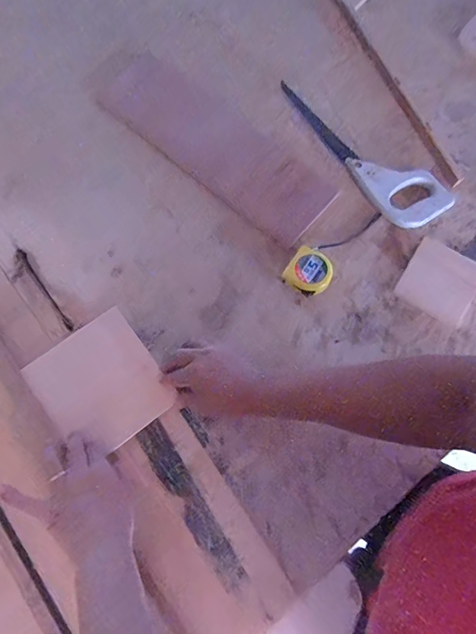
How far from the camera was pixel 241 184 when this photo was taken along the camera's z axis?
0.658m

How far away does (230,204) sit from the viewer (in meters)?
0.650

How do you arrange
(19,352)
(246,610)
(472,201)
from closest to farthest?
1. (246,610)
2. (19,352)
3. (472,201)

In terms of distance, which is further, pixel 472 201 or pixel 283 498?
pixel 472 201

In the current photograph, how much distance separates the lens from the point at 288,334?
588 mm

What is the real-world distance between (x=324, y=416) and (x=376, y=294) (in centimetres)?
20.3

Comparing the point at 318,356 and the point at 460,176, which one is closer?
the point at 318,356

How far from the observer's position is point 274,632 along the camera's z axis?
19.31 inches

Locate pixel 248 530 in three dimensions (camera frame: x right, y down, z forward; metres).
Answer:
(0.014, 0.278, 0.526)

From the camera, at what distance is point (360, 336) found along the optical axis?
59.4 centimetres

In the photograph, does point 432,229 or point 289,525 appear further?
point 432,229

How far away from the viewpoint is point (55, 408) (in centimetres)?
55.4

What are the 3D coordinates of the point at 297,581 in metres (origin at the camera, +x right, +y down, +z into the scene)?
(0.075, 0.332, 0.508)

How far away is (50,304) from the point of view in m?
0.606

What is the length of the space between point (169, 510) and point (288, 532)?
6.22 inches

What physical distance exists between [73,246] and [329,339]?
1.357 feet

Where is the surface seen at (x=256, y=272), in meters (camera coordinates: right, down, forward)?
(0.027, -0.068, 0.614)

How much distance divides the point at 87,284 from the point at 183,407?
23.7 cm

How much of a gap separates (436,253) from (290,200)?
0.240 metres

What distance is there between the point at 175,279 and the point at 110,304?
0.342ft

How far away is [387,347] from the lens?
591 mm

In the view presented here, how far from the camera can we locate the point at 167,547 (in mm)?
512

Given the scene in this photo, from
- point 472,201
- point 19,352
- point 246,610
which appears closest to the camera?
point 246,610
